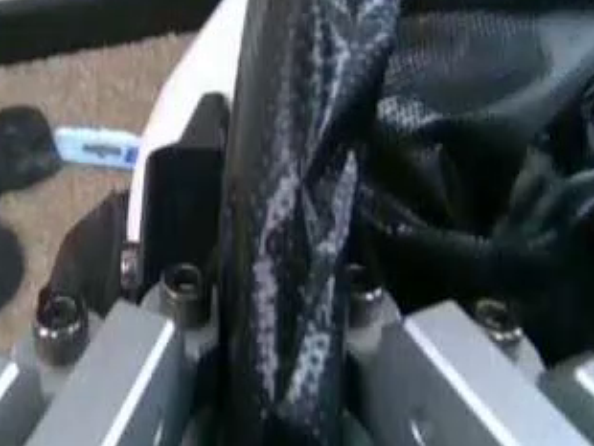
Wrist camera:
Which is the closer of the two, the point at 0,106 or the point at 115,412? -> point at 115,412
Which is the closer of the two, the point at 83,404 or the point at 215,291? -> point at 83,404
I'm wondering how far the point at 48,347 is from the point at 269,322. Report lengths in meters. Digits only. -> 0.033
I need the actual distance from the point at 83,404 to the point at 215,291, not the on-screen one. Report lengths in meters. Digits only. -> 0.033
i need the depth for the point at 269,322
Report lengths in meters. Digits only. -> 0.085
Estimate the real-world distance between the point at 347,98 and the point at 0,106. Report lengths in meters. Digits only. -> 0.453
